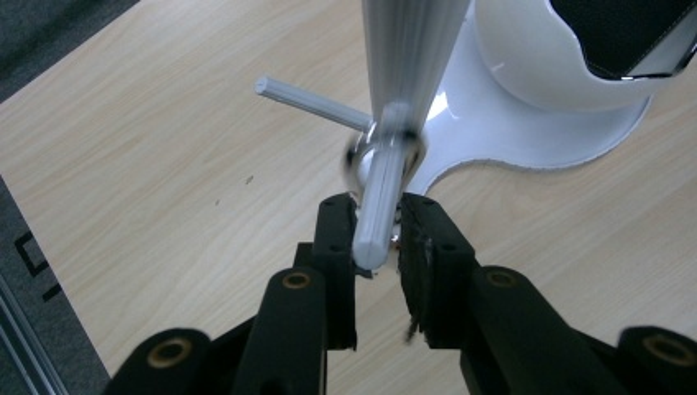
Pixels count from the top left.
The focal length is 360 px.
[request] distance from the spot at pixel (x=466, y=204) to the spot at pixel (x=446, y=94)? (in inches) Roughly is fine.
[reply] 3 in.
[request] The spot at pixel (x=183, y=198): how much farther than the spot at pixel (x=510, y=76)? (in inches) Roughly is fine.
[reply] 3 in.
[request] Which is the more faraway one, the spot at pixel (x=466, y=204) or the spot at pixel (x=466, y=255)?
[reply] The spot at pixel (x=466, y=204).
[request] Distance, the spot at pixel (x=508, y=137) to the spot at pixel (x=510, y=76)? (in inches) Roughly is fine.
[reply] 2 in.
[request] What's the depth to the spot at pixel (x=446, y=94)? (in inches) Roughly is fine.
[reply] 11 in.
